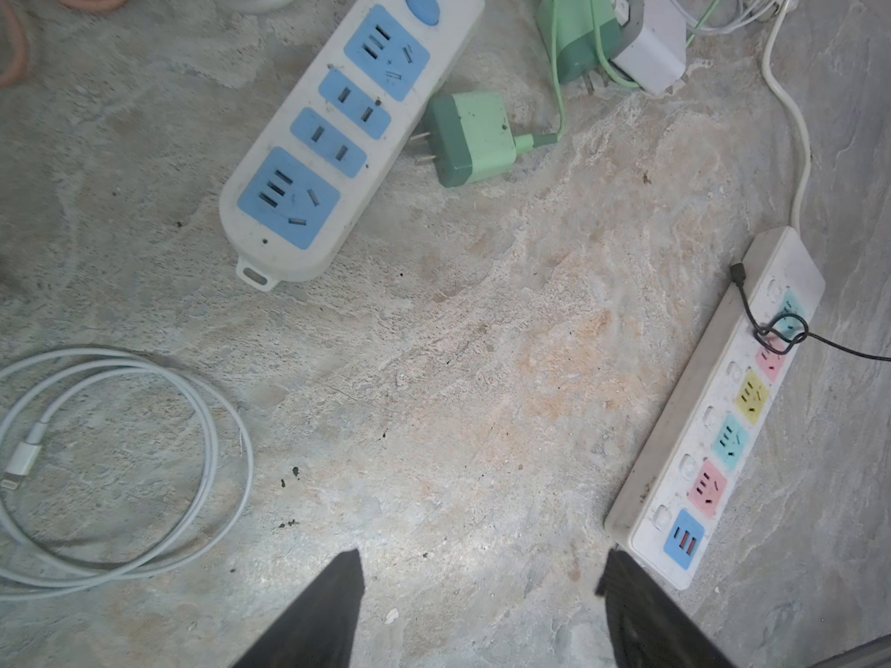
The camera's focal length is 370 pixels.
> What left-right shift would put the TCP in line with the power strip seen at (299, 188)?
8.8cm to the left
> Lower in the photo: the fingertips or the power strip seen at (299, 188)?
the fingertips
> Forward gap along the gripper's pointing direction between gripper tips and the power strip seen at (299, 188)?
12.7cm
